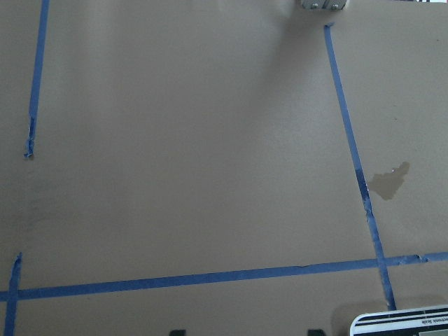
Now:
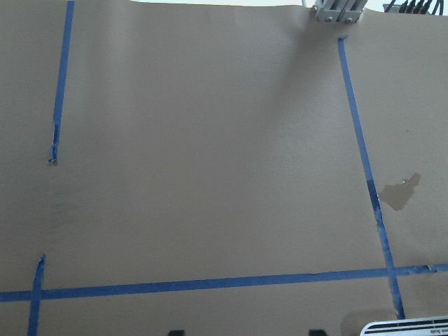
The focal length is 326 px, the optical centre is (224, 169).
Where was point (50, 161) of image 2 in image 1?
[26, 155]
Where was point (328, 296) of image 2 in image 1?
[317, 288]
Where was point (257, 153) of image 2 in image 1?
[242, 144]
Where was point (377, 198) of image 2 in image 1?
[366, 187]
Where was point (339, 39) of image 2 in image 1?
[325, 27]
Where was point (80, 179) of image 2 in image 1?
[58, 174]
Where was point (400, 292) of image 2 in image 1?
[390, 282]
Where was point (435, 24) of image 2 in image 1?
[422, 11]
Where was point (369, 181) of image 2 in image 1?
[357, 171]
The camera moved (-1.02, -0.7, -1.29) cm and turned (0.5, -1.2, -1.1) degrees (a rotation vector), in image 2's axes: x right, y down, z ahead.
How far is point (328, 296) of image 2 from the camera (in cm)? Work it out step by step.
Same point in image 1: (317, 288)
Lens distortion: small
With the camera's turn undone = (317, 288) rotated by (-0.5, 1.2, 1.1) degrees = (322, 294)
Disparity in x = 322 - 328 = -6 px, too small to triangulate
Depth by eye ~ 37.3 cm
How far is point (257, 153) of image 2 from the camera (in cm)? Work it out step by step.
Same point in image 1: (242, 144)
Lens distortion: small
With the camera's turn undone = (242, 144) rotated by (-0.5, 1.2, 1.1) degrees = (249, 147)
Disparity in x = 249 - 257 = -8 px, too small to triangulate
Depth by eye ~ 42.2 cm
